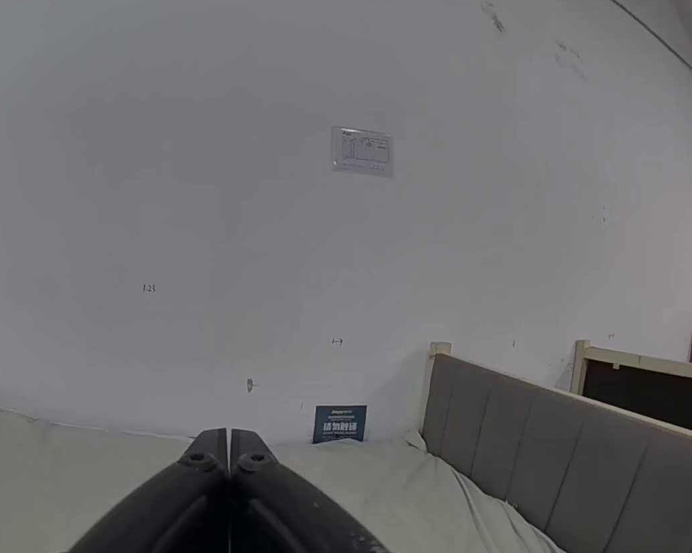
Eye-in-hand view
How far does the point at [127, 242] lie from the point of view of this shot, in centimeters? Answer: approx. 103.0 centimeters
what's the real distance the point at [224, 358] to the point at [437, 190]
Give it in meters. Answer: approx. 0.936 meters
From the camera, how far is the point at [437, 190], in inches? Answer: approx. 53.3 inches
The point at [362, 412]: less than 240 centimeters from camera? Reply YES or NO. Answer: YES
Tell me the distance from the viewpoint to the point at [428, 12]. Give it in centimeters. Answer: approx. 139.5 centimeters
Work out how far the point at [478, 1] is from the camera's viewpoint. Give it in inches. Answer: approx. 58.8 inches
